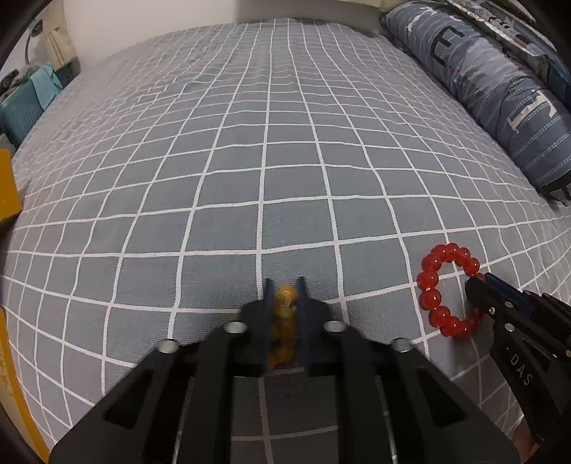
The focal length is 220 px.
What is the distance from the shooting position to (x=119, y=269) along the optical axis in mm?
117

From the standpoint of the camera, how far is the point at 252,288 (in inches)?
4.64

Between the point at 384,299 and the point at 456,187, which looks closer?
the point at 384,299

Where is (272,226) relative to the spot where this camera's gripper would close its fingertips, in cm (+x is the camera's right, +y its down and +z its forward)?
(-0.7, -3.9, 1.0)

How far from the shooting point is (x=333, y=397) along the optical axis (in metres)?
0.086

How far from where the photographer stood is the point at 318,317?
3.42 inches

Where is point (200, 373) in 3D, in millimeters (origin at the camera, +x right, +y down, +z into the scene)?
(-25, 42, 52)

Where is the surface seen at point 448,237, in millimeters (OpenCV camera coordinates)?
(132, 3, 140)

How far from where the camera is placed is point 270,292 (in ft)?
0.347

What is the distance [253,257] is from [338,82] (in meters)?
0.359

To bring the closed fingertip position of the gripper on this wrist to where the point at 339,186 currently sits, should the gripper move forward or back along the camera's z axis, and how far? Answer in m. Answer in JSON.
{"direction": "forward", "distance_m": 0.032}

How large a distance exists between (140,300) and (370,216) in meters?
0.163

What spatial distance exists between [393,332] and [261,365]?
8.2 centimetres

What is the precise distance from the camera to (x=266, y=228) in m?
0.140

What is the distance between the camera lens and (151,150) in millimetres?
189

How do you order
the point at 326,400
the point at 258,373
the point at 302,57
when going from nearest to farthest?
the point at 258,373 < the point at 326,400 < the point at 302,57

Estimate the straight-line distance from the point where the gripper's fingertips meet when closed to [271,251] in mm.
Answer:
25

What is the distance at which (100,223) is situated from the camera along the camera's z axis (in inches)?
5.38

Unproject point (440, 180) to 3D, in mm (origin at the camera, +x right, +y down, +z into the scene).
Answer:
(161, -55, 178)

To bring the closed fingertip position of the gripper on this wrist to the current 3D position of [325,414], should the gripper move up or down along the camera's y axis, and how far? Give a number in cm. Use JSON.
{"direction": "down", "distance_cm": 5.5}

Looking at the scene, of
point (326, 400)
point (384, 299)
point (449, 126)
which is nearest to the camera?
point (326, 400)

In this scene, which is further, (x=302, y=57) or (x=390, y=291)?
(x=302, y=57)

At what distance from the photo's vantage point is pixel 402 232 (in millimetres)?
141

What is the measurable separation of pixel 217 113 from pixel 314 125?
0.117 m

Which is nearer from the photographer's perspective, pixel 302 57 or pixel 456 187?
pixel 456 187

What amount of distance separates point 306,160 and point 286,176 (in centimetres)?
2.8

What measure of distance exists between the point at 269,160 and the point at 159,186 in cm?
9.7
